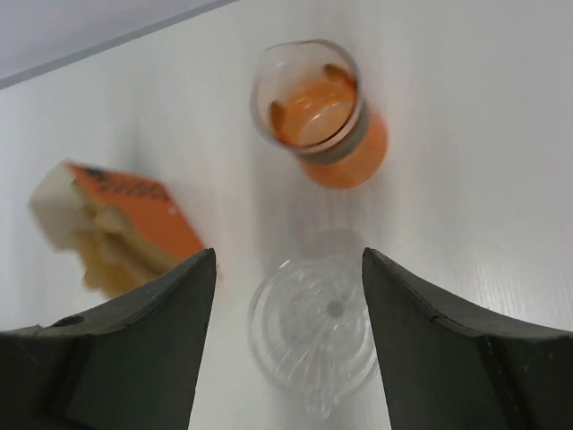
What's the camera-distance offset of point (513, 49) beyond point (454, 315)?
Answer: around 221 millimeters
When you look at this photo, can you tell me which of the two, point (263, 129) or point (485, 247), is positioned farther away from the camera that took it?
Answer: point (485, 247)
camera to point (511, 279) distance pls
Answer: around 286 millimeters
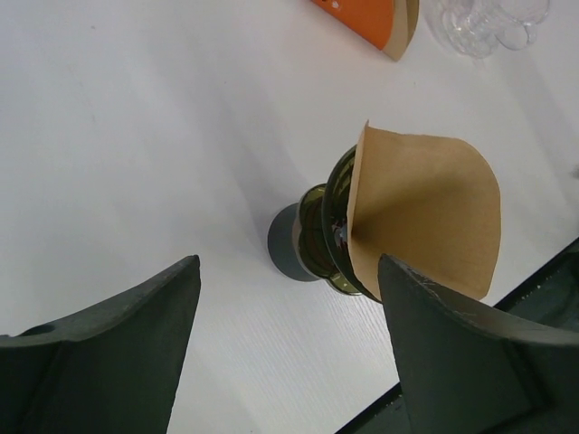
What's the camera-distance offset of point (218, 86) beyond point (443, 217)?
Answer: around 185 millimeters
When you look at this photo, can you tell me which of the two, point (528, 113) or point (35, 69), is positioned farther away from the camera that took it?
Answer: point (528, 113)
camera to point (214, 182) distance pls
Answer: around 390 millimeters
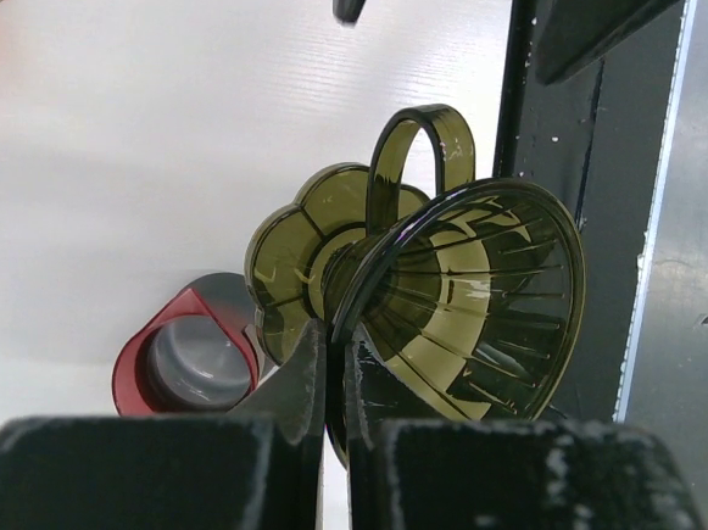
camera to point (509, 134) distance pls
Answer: around 374 millimeters
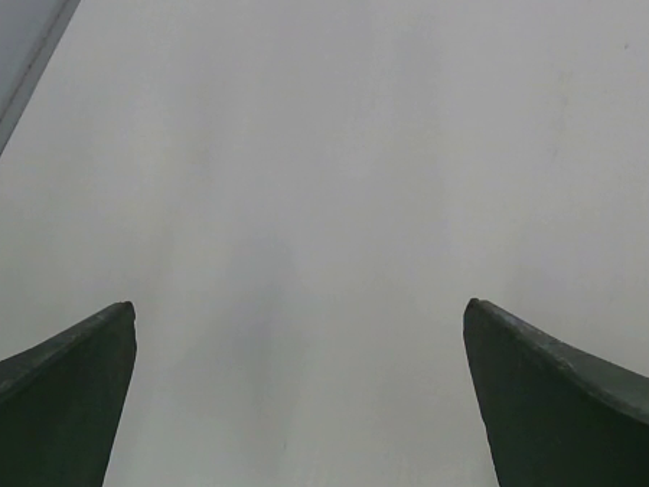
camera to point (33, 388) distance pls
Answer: around 92 millimeters
